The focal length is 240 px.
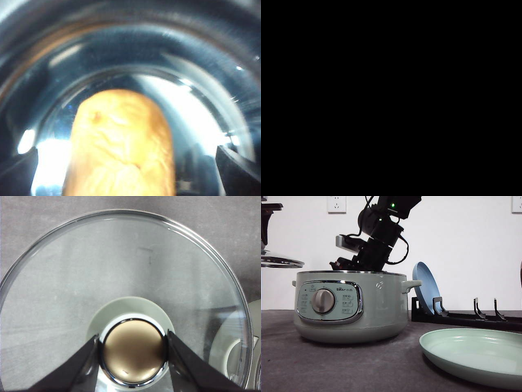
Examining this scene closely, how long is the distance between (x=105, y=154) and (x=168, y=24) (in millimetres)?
78

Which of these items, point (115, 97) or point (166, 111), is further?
point (166, 111)

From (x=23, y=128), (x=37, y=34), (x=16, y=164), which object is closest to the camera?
(x=16, y=164)

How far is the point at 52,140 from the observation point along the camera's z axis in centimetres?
14.9

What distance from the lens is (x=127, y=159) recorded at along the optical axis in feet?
0.320

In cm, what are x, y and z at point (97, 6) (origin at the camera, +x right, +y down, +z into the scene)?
(-1.7, -4.7, 12.4)

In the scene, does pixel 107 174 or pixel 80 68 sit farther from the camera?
pixel 80 68

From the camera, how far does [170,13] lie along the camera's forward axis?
0.128 metres

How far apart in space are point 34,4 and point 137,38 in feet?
0.190

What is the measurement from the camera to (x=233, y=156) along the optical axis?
101 millimetres

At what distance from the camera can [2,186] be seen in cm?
8.5

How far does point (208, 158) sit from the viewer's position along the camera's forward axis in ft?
0.499

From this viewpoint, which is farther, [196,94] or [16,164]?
[196,94]

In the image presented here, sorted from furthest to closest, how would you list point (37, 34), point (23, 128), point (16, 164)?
1. point (23, 128)
2. point (37, 34)
3. point (16, 164)

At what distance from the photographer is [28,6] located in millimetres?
108

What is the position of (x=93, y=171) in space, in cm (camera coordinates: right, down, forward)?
(-1.5, 2.9, 9.6)

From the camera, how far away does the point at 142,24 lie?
13.5 cm

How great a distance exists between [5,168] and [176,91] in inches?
4.08

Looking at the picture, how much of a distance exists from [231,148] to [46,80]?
116mm

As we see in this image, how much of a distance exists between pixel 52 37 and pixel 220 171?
10.5 cm

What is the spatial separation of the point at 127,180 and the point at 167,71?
0.261 feet

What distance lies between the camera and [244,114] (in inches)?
5.29

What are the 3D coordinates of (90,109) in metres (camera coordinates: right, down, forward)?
(-0.018, 0.005, 0.108)
